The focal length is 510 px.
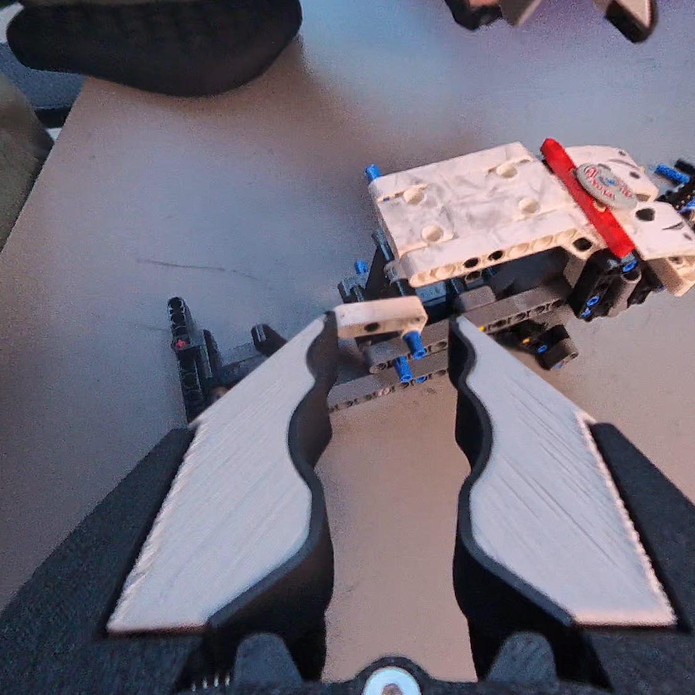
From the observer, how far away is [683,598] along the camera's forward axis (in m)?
0.059

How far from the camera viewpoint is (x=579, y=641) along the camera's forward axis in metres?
0.058

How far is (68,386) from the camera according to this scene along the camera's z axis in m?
0.225

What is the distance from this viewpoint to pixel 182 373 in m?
0.214

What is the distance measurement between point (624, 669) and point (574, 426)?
4.4 cm

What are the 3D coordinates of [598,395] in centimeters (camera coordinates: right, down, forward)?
(11.4, 2.2, 21.5)

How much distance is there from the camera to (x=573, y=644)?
59 millimetres

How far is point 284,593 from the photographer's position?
6.7 centimetres

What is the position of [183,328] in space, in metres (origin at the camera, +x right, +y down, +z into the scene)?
(-0.067, -0.007, 0.224)

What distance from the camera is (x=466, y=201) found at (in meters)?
0.158

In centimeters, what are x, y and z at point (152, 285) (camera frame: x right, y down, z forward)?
(-8.9, -2.8, 25.2)

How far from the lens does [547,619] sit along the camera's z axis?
0.060 m

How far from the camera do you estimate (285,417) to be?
0.097 meters
